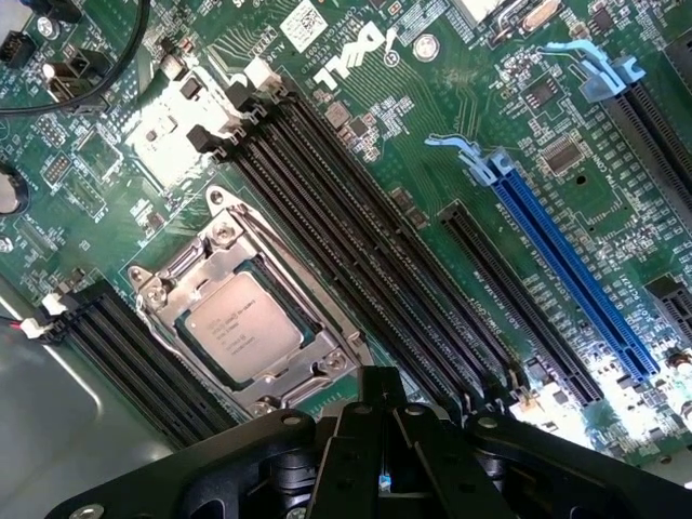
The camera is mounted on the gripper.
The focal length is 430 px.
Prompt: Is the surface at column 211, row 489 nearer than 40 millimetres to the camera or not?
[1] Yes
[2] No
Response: 2

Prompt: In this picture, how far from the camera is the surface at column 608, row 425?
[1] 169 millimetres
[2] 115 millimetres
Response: 1

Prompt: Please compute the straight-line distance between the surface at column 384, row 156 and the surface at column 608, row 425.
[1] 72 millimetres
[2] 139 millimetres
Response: 2

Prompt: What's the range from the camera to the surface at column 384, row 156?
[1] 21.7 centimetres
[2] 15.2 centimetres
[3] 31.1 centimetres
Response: 2

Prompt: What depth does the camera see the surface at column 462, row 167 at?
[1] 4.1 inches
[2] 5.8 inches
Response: 2

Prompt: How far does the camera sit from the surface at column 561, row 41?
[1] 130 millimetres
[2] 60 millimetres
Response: 1

